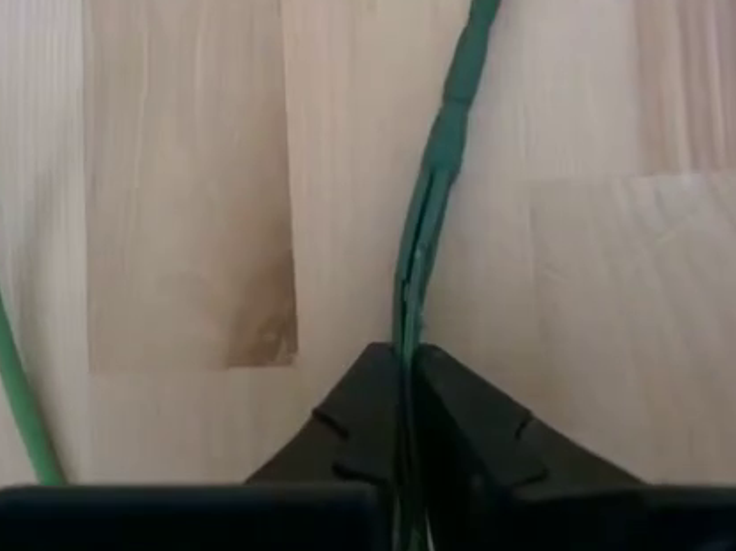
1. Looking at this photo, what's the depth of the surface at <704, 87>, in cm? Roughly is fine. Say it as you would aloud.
Ten centimetres.
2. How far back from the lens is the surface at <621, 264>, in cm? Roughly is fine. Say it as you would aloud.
Ten centimetres.
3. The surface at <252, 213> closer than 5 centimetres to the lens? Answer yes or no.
No.
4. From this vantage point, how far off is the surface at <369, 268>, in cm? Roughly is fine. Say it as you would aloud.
Ten centimetres.
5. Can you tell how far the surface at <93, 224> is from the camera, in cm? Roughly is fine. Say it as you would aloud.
Eleven centimetres.
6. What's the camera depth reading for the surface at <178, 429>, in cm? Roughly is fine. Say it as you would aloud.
Eleven centimetres.
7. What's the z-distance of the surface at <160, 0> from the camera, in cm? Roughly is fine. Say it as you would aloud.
Eleven centimetres.
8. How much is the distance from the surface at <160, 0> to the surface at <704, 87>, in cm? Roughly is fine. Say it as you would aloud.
Ten centimetres.
